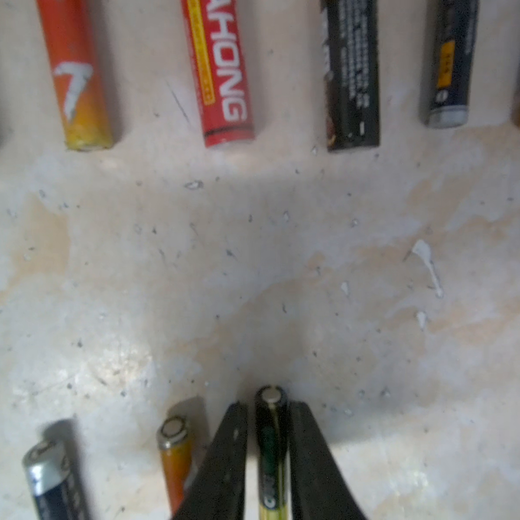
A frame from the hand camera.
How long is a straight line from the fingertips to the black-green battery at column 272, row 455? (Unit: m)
0.008
